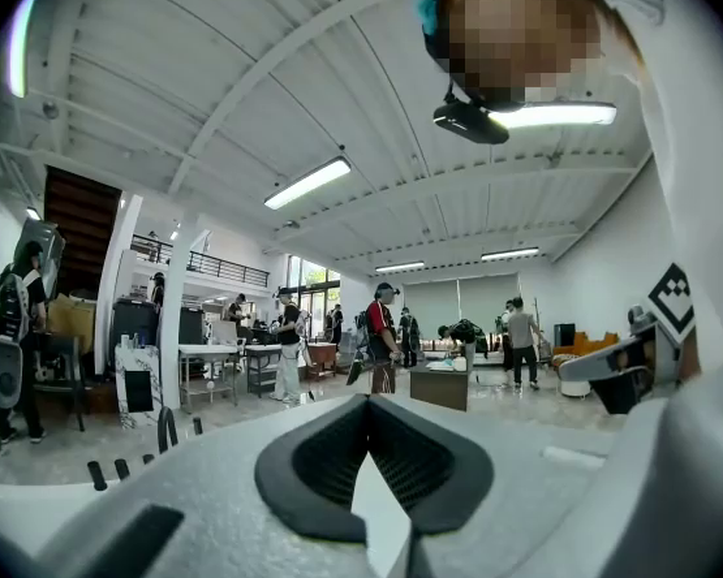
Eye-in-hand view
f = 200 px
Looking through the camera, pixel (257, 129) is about 1420 millimeters away.
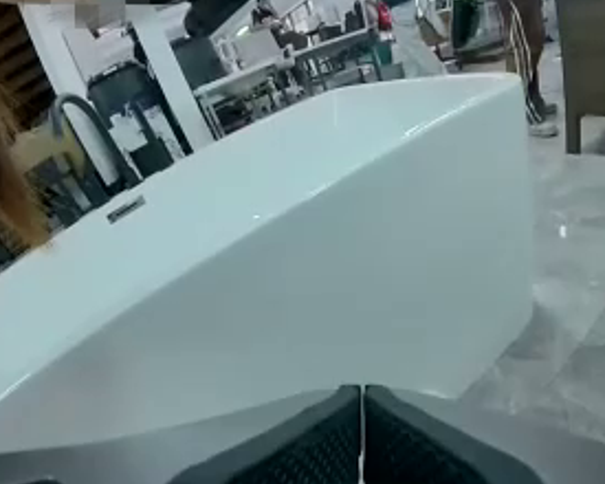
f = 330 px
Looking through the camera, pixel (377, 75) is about 3120 millimeters away.
